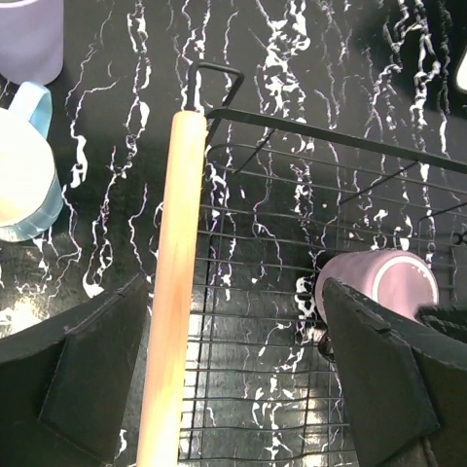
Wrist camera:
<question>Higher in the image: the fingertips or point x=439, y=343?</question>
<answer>The fingertips.</answer>
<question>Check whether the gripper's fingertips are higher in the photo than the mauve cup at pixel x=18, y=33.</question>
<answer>Nope.</answer>
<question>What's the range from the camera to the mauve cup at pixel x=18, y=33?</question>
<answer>About 27 cm.</answer>
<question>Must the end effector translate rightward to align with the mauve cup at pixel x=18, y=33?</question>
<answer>Nope.</answer>
